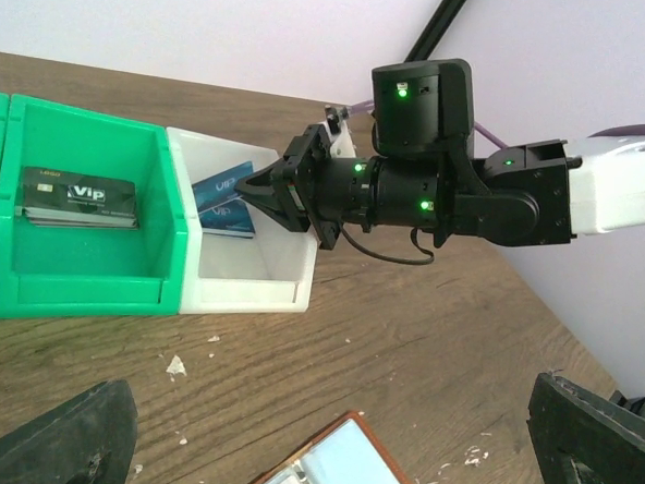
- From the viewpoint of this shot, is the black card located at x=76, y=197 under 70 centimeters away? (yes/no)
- yes
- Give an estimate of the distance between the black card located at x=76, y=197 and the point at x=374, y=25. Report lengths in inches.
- around 24.5 inches
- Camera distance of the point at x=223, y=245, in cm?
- around 45.0 centimeters
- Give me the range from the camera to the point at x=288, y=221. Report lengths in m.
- around 0.389 meters
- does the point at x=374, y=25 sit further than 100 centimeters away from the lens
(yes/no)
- no
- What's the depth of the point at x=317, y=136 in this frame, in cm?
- around 36.5 centimeters
